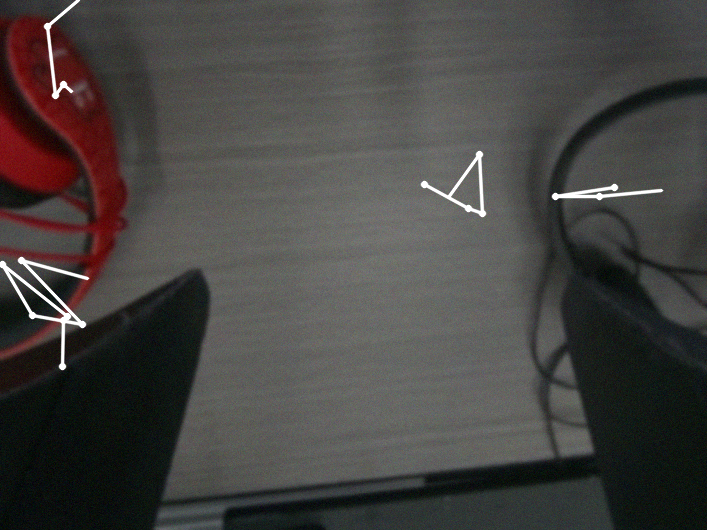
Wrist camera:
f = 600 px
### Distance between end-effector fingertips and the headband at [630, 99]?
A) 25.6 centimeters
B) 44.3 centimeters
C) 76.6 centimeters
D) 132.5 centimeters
A)

